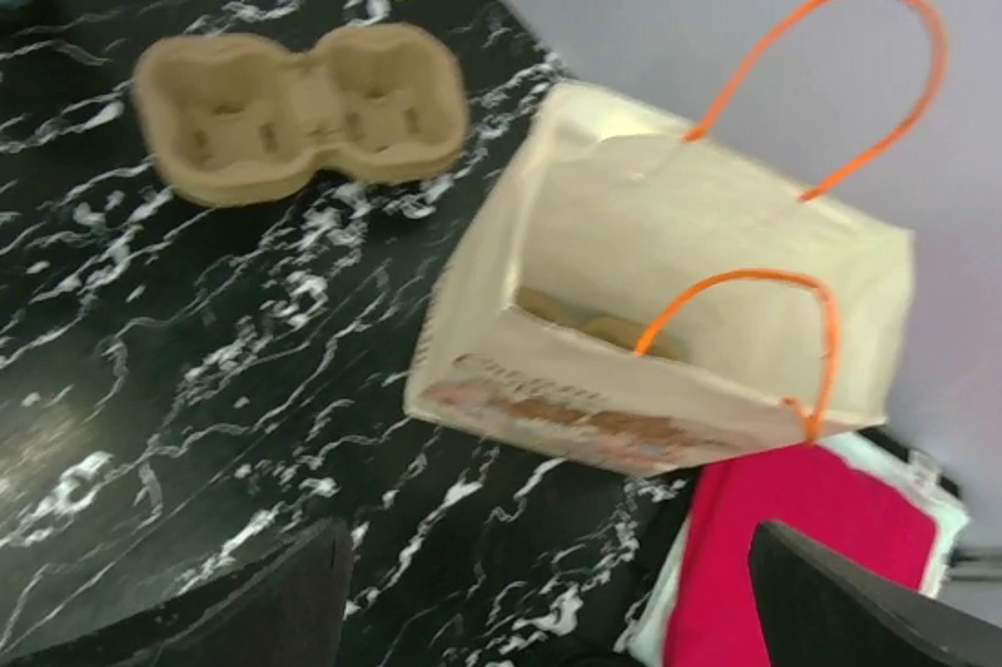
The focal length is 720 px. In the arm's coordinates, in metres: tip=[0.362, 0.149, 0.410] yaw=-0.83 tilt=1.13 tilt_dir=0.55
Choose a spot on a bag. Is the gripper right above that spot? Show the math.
Bag: at (616, 206)
Where the gripper would land: (351, 582)
Gap right in the picture ~ 0.117 m
Gap up in the picture ~ 0.210 m
Picture right, in the arm's axes = (cos(yaw), sin(yaw)) = (cos(-0.83), sin(-0.83)) = (0.675, -0.738)
Picture up, in the arm's axes = (-sin(yaw), cos(yaw)) = (0.738, 0.675)
Move = gap right * picture right + gap up * picture up = 0.117 * (0.675, -0.738) + 0.210 * (0.738, 0.675) = (0.234, 0.055) m
Goal = tip + move = (0.362, 0.149) + (0.234, 0.055) = (0.596, 0.204) m
Distance to move = sqrt(0.234**2 + 0.055**2) = 0.240 m
Lined up (within 0.02 m)? 0.240 >= 0.02, so no
